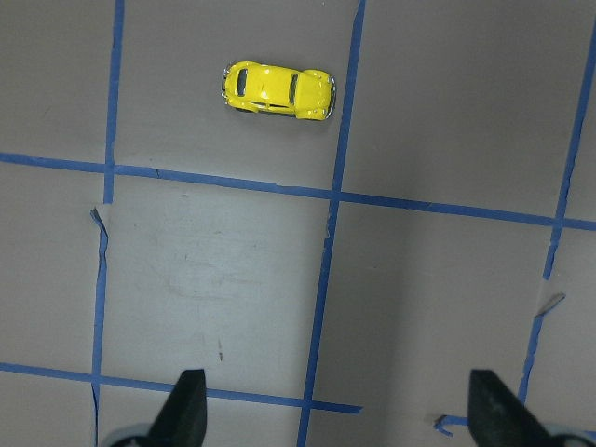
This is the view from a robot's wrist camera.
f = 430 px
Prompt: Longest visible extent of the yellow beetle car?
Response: Approximately 11.4 cm

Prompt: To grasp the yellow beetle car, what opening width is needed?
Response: Approximately 4.3 cm

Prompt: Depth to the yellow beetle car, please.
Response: Approximately 41.7 cm

